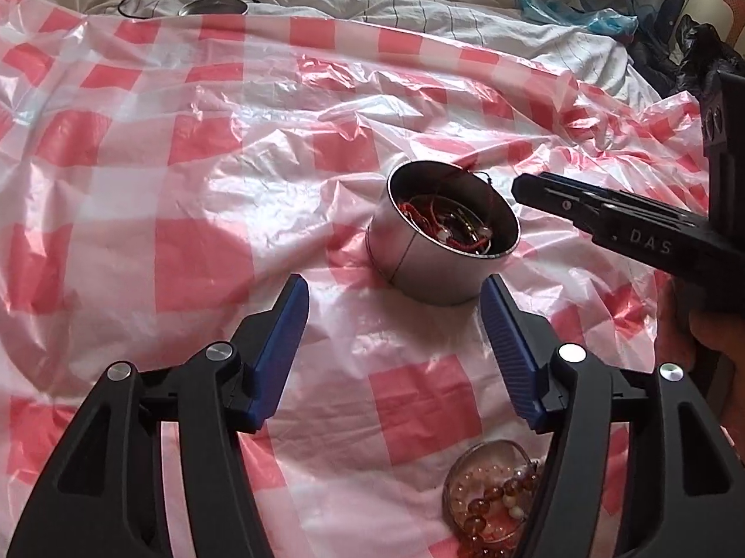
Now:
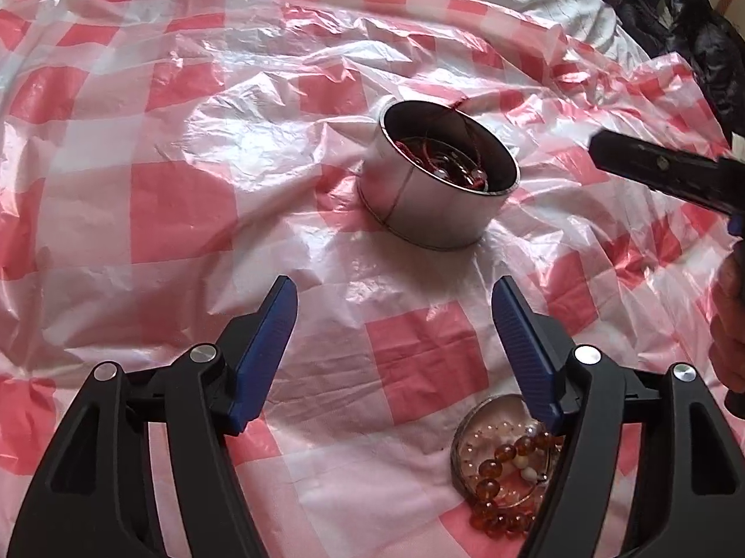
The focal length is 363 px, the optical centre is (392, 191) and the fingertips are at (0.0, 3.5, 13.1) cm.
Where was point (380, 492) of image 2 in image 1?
[375, 523]
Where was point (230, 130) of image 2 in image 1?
[248, 189]
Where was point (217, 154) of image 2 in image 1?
[235, 213]
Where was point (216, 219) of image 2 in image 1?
[235, 275]
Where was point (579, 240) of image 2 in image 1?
[579, 294]
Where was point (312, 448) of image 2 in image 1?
[315, 482]
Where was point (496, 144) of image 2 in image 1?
[500, 200]
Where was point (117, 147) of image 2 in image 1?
[141, 200]
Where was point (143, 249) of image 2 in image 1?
[167, 299]
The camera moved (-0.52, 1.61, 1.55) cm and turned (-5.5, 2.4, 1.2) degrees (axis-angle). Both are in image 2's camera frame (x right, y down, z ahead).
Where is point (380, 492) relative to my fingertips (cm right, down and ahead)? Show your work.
In image 1: (375, 523)
Lens distortion: too large to triangulate
Depth by eye ≈ 11.9 cm
Right of the camera ≈ -0.5 cm
Down from the camera ≈ 13.4 cm
Offset = (right, down, depth) − fingertips = (-0.5, 13.4, 11.9) − (0.0, 3.5, 13.1) = (-0.5, 9.9, -1.2) cm
Between the fingers? no
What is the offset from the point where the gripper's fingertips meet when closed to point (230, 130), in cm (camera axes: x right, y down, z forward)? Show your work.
In image 1: (248, 189)
Lens distortion: too large to triangulate
Depth by eye ≈ 20.2 cm
Right of the camera ≈ -9.8 cm
Down from the camera ≈ -3.7 cm
Offset = (right, down, depth) − fingertips = (-9.8, -3.7, 20.2) − (0.0, 3.5, 13.1) = (-9.8, -7.2, 7.1) cm
Between the fingers? no
